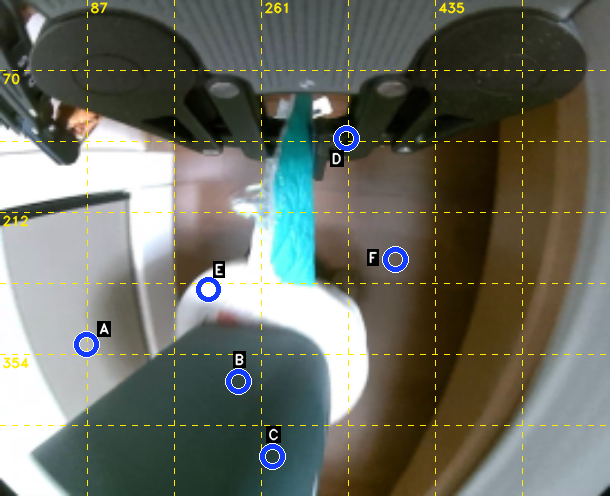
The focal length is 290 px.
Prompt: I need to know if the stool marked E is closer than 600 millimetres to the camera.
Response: yes

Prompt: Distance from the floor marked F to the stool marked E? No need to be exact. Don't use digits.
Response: two hundred ninety-two millimetres

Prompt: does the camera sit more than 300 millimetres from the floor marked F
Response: yes

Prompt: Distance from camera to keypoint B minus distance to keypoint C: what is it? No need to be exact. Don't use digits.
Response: sixty-nine millimetres

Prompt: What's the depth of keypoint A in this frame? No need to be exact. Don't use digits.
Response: three hundred twenty millimetres

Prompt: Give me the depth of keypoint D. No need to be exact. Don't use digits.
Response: ninety-one millimetres

